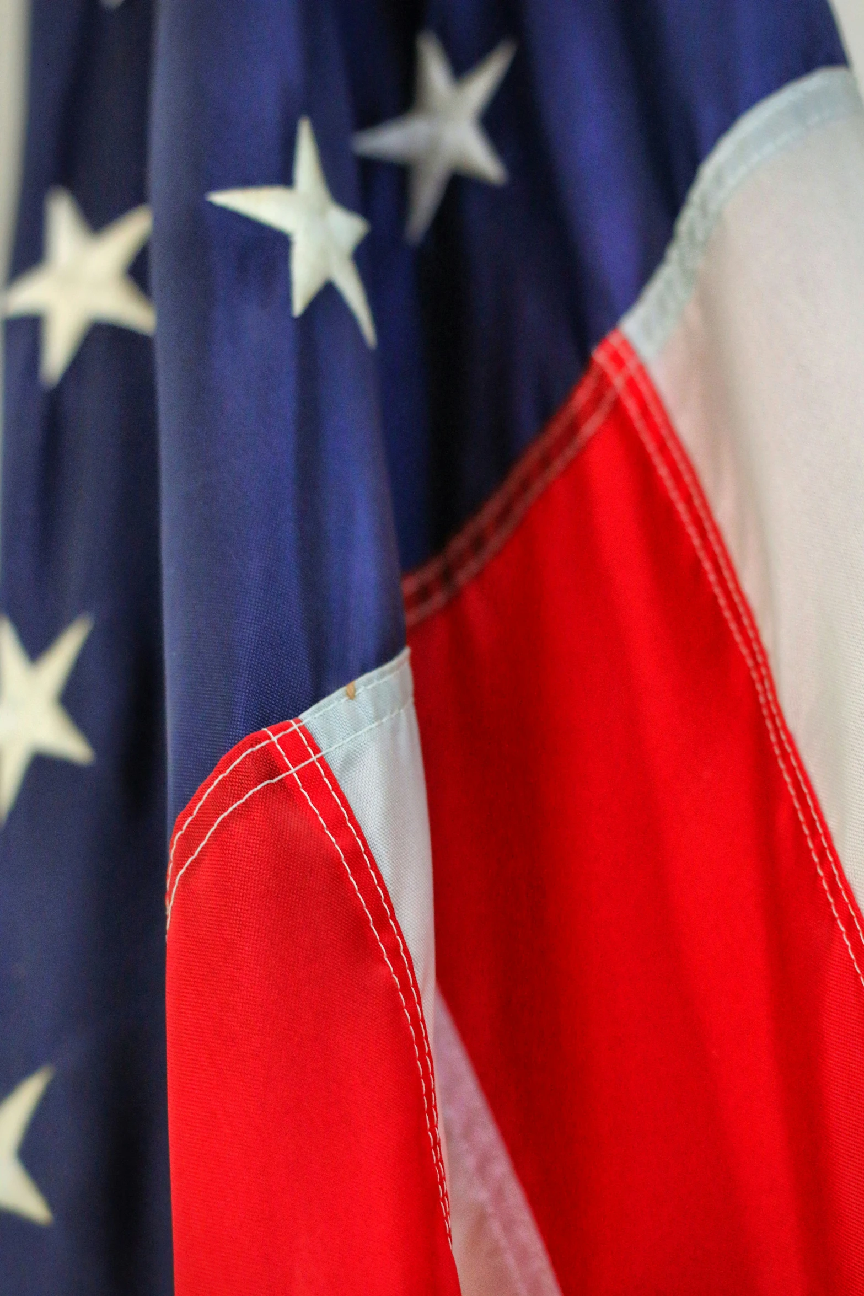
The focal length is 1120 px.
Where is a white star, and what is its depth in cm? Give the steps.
Location: (311, 231)
Edge pixels: (298, 124), (373, 345)
Size in the image = sqrt((373 - 298)**2 + (345 - 124)**2) = 233 px
Actual size ~ 5.2 cm
Distance = focal length * actual size / size in the image = 1120 * 5.2 / 233 = 25.0 cm
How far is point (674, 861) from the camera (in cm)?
24.8
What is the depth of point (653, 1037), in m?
0.248
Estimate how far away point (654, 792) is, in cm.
25.1
